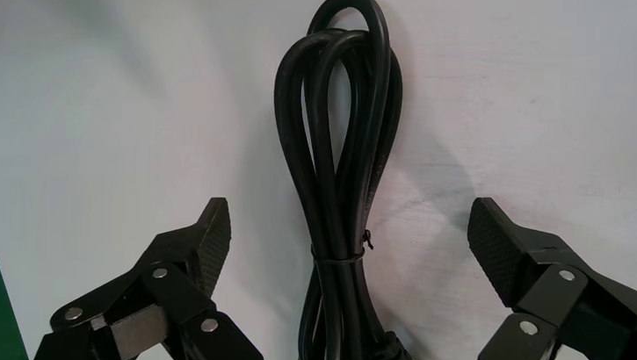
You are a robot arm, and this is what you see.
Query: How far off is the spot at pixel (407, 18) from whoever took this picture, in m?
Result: 0.143
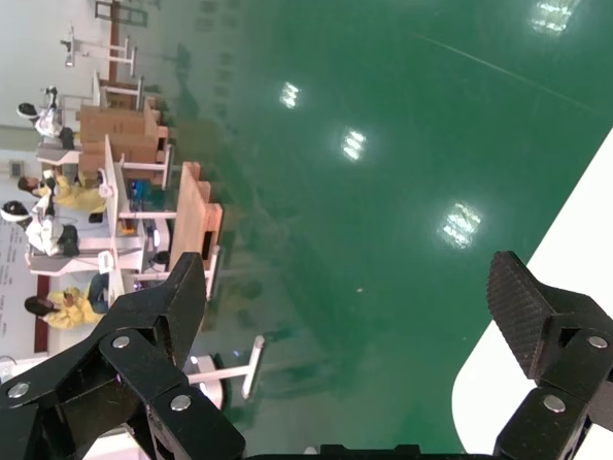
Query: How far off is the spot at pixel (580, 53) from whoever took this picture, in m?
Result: 0.279
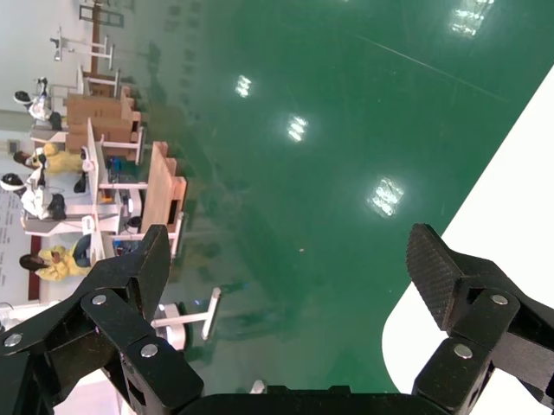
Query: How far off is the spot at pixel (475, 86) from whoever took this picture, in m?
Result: 0.296
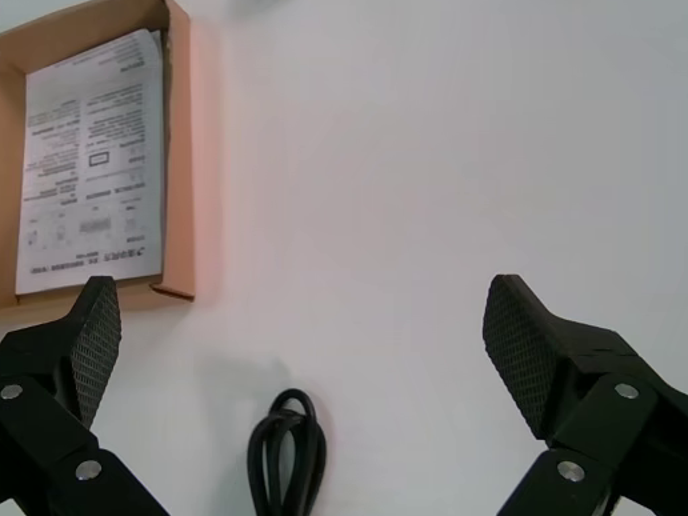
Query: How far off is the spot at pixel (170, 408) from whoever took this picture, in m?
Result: 0.395
